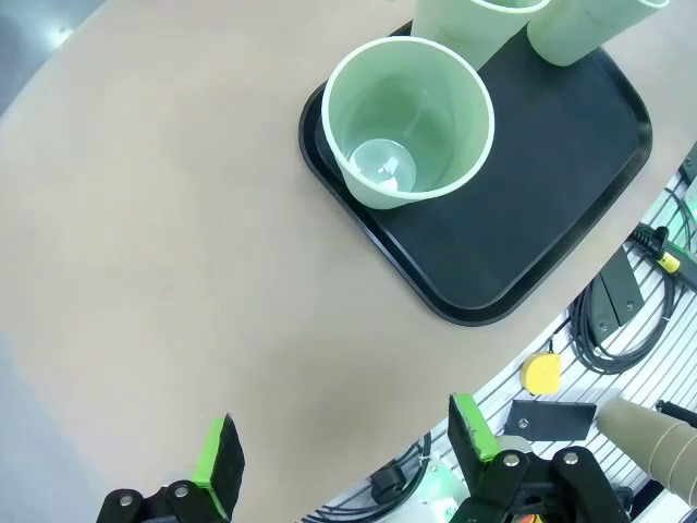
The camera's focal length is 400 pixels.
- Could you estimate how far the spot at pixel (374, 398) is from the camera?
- It's roughly 35.7 centimetres from the lens.
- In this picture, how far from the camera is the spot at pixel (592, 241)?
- It's roughly 34.8 centimetres from the lens.
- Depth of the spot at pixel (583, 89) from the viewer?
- The depth is 33.2 centimetres.
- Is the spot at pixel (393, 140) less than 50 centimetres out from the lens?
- Yes
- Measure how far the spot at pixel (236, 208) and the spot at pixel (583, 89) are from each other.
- approx 37.0 centimetres
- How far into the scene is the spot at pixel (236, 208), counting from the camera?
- Looks like 34.3 centimetres.
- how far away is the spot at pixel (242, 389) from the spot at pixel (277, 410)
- approx 3.9 centimetres
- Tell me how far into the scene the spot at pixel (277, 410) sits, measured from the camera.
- The spot at pixel (277, 410) sits about 35.7 centimetres away.
